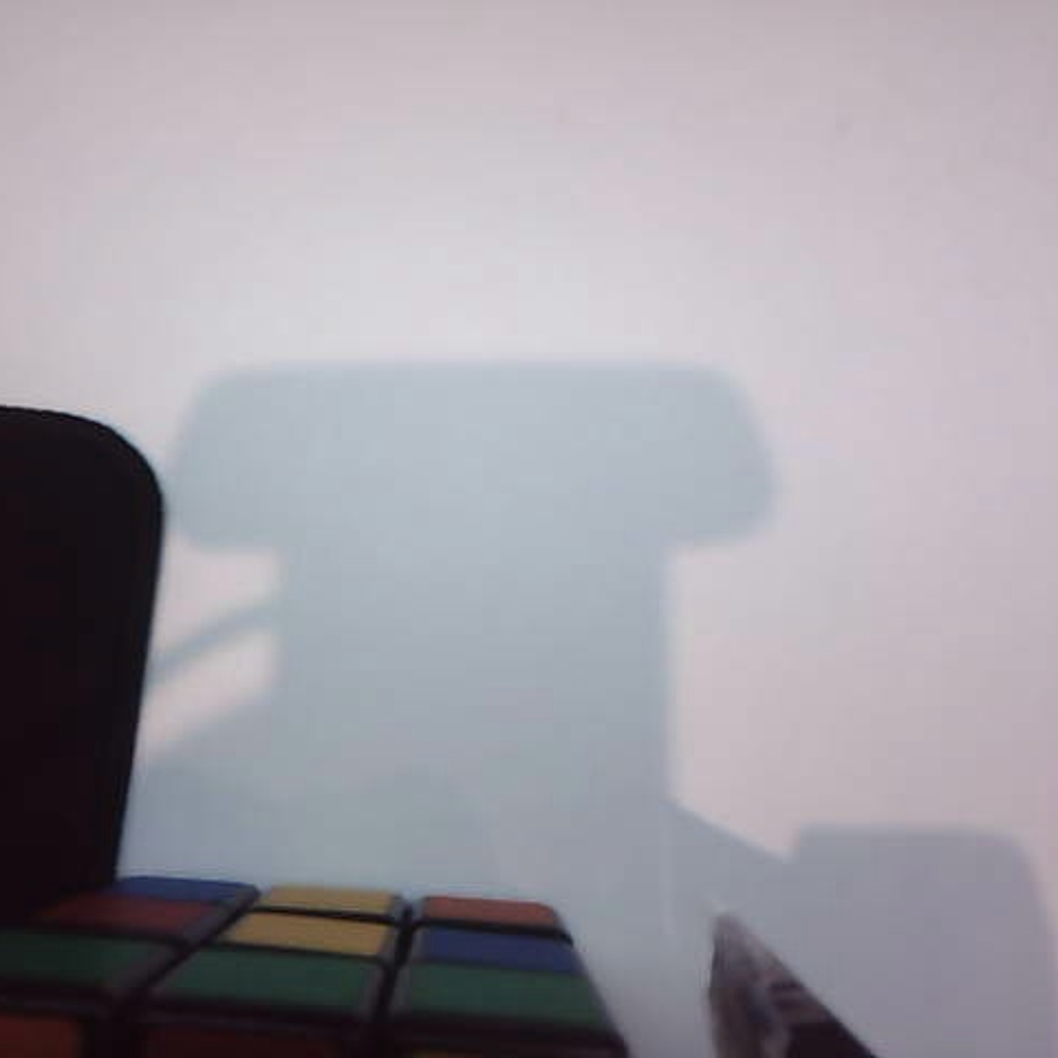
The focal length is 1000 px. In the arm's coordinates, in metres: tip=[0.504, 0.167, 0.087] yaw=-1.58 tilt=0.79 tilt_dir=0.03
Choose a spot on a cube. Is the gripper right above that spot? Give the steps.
Cube: at (261, 970)
Spot straight below the gripper: (331, 916)
Error right in the picture ≈ -0.005 m
Error up in the picture ≈ -0.004 m
Picture right, in the arm's axes = (cos(yaw), sin(yaw)) = (cos(-1.58), sin(-1.58)) = (-0.009, -1.000)
Picture up, in the arm's axes = (-sin(yaw), cos(yaw)) = (1.000, -0.009)
Move = error right * picture right + error up * picture up = -0.005 * (-0.009, -1.000) + (-0.004) * (1.000, -0.009) = (-0.004, 0.005) m
New position = tip + move = (0.504, 0.167) + (-0.004, 0.005) = (0.500, 0.172) m
Distance to move = sqrt((-0.004)^2 + 0.005^2) = 0.006 m
Lined up (within 0.02 m)? 0.006 < 0.02, so yes
